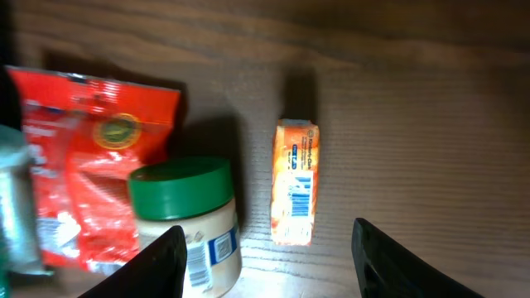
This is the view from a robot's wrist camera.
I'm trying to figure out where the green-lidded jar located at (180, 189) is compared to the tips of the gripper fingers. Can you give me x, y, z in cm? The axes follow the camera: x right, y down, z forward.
(-4.5, -1.1, 5.5)
